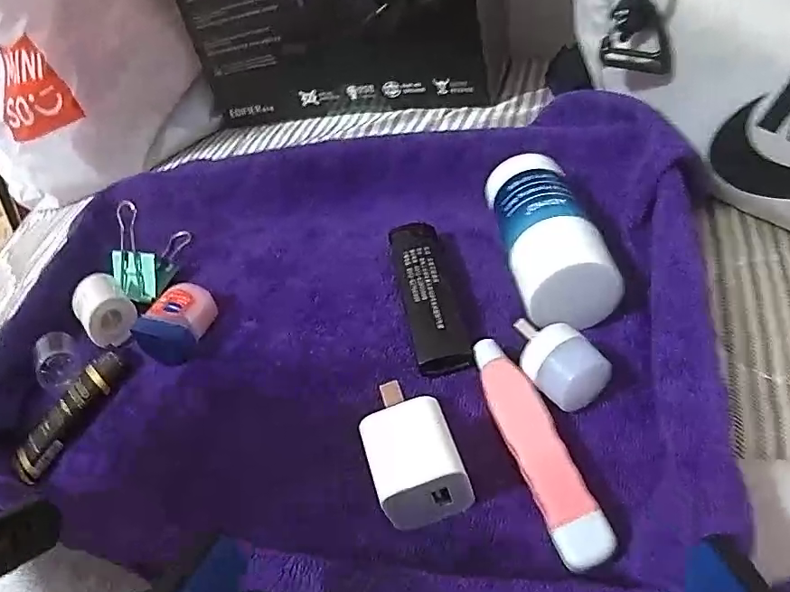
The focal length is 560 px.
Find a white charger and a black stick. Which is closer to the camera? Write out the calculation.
White charger: at (416, 462), depth ~ 15.6 cm
Black stick: at (427, 299), depth ~ 21.3 cm
Depths: 15.6 < 21.3
Answer: white charger
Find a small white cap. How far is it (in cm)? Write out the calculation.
Location: (565, 362)
Opposite edges: (537, 336), (595, 398)
Size in the image = sqrt((595 - 537)**2 + (398 - 336)**2) = 85 px
Actual size ~ 2.9 cm
Distance = focal length * actual size / size in the image = 560 * 2.9 / 85 = 19.1 cm
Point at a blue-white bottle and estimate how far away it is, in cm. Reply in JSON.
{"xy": [550, 240], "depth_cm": 19.0}
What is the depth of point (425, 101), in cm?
33.9
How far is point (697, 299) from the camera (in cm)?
16.9
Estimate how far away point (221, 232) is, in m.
0.284
